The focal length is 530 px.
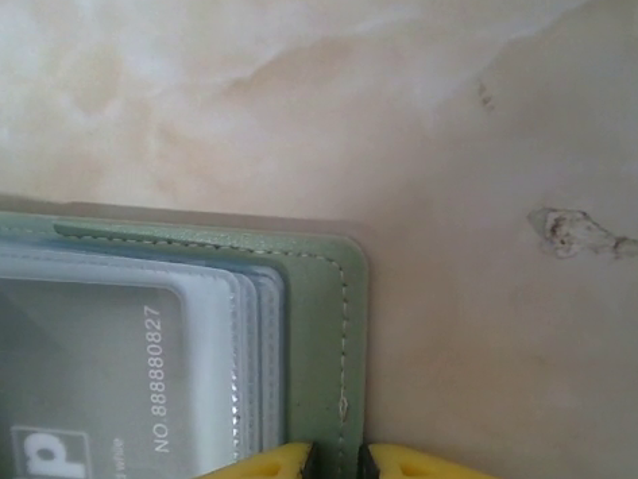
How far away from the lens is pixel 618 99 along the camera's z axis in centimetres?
6.8

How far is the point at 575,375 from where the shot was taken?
3.01 inches

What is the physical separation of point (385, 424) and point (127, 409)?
4.7 cm

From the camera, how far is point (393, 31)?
0.075 metres

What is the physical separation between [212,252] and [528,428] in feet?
0.191

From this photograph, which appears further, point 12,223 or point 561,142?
point 12,223

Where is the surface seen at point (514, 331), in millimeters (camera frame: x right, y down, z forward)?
(29, 14, 78)

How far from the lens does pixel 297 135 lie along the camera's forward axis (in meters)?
0.083

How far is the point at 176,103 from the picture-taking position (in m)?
0.089

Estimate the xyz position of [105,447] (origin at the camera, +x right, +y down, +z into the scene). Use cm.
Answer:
(-4.1, 4.0, 10.1)

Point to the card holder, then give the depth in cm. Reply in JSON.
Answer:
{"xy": [312, 261], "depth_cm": 8.5}

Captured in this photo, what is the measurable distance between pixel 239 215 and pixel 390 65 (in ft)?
0.111

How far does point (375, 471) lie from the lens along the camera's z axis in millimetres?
77

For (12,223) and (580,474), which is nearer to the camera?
(580,474)

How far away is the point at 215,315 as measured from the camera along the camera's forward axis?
0.290ft

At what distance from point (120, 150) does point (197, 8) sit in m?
0.028

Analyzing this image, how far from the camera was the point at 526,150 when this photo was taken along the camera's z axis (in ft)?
0.238
